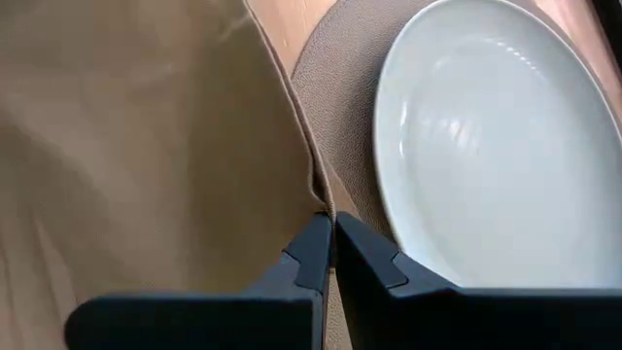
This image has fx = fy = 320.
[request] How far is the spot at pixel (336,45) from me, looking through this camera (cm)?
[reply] The depth is 20.8 centimeters.
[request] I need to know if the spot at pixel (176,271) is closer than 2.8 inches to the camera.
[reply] no
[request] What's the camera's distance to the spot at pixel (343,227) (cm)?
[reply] About 9.0 centimeters from the camera.
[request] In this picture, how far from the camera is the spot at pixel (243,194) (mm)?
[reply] The depth is 158 millimeters.
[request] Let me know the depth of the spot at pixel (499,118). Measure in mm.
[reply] Roughly 245 millimeters from the viewpoint.
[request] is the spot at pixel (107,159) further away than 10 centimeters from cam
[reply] yes
